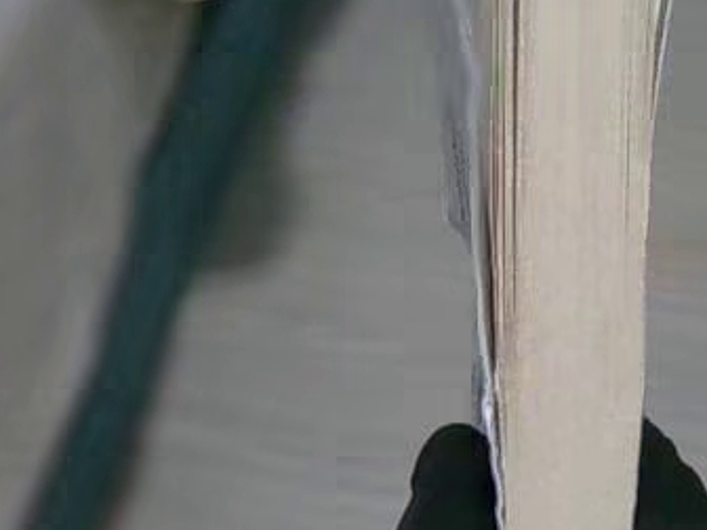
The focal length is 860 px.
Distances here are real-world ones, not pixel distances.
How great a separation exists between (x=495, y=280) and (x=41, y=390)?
0.513 meters

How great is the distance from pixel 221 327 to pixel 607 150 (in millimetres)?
850

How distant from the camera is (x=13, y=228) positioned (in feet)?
1.692

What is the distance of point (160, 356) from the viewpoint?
889 mm

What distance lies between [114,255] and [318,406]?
0.299 metres

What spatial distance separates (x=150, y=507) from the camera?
83.7 cm

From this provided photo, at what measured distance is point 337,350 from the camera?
2.936 ft

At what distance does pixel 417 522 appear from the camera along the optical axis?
0.249 ft

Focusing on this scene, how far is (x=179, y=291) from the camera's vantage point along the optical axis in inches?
35.25

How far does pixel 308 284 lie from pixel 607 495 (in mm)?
870

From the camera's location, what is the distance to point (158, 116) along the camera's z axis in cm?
69.2

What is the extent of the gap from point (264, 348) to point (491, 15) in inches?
32.38

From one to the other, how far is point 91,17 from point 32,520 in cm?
31.9

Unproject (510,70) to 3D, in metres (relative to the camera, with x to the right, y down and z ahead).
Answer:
(0.017, -0.021, 0.095)

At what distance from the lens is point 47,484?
1.900 ft

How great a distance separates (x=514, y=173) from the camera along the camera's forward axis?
0.302 feet

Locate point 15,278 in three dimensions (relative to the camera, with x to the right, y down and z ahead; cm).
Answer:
(-18.9, 1.0, 52.1)

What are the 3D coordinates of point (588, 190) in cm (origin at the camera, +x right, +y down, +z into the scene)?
(2.5, -0.8, 9.1)
